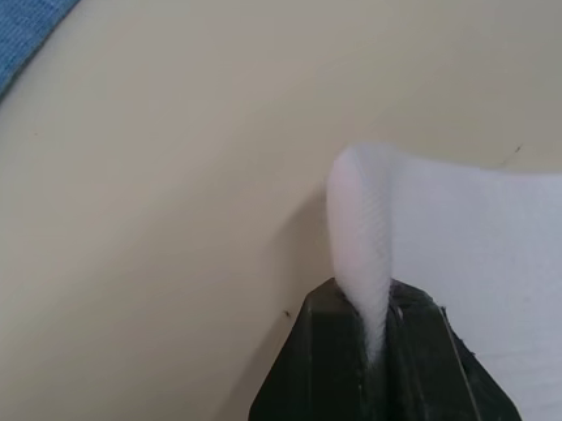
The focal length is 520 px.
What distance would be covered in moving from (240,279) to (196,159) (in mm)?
29

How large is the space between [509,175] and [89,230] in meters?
0.093

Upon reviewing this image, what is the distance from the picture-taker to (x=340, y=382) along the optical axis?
0.061 m

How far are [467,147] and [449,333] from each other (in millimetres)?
64

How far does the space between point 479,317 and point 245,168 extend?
56 millimetres

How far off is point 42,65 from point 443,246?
0.096 metres

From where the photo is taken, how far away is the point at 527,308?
0.337 ft

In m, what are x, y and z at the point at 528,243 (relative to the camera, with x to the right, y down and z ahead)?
(0.055, 0.007, 0.111)

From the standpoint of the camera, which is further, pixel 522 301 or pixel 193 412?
pixel 522 301

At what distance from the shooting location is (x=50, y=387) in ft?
0.266

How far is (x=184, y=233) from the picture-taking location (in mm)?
99

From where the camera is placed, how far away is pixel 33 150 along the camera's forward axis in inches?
4.14

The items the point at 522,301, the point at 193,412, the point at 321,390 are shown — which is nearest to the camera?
the point at 321,390

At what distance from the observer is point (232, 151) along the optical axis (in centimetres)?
11.2

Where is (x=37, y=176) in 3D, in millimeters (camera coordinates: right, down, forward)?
(-47, -6, 102)

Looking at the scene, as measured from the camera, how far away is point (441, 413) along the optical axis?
59mm

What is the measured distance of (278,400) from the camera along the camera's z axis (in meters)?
0.062

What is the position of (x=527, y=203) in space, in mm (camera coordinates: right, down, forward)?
(57, -2, 116)

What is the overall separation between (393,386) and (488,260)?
0.050 m

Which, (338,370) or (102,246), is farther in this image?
(102,246)

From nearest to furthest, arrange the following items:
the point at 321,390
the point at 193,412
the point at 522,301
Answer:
1. the point at 321,390
2. the point at 193,412
3. the point at 522,301

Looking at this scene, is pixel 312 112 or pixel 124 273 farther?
pixel 312 112

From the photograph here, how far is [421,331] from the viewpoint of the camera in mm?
70
